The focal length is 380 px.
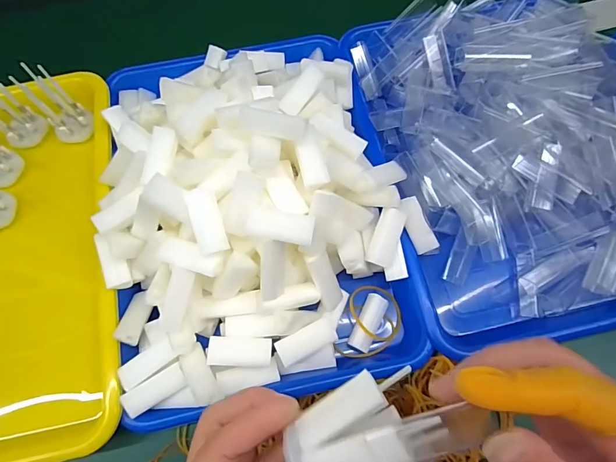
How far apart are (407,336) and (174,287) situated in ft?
0.606

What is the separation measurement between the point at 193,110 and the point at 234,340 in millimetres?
175

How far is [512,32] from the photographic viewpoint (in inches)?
14.00

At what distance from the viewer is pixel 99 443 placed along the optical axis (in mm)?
264

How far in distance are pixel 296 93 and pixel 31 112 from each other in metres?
0.265

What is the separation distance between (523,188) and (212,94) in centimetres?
26.3

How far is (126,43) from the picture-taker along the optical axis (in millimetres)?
1394

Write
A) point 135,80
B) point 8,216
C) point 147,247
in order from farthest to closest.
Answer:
point 135,80, point 8,216, point 147,247

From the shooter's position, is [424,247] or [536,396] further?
[424,247]

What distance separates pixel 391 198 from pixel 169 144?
0.170 metres

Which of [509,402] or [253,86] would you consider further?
[253,86]

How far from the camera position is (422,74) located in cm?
36.3

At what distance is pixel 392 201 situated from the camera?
0.293m

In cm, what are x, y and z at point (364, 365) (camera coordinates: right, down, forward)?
(4.5, 10.7, 30.5)

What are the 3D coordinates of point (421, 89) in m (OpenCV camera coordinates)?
(0.108, -0.135, 0.365)

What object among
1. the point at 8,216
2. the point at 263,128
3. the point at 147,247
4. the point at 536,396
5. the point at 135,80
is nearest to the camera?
the point at 536,396

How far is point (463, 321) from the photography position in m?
0.315

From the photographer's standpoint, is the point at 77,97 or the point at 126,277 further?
the point at 77,97

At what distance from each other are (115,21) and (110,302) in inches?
54.42

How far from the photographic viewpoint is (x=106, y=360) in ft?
0.913

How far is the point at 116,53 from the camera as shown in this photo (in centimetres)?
137.3

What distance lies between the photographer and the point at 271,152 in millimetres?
261

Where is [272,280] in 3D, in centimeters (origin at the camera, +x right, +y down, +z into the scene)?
(-2.5, 3.5, 27.0)
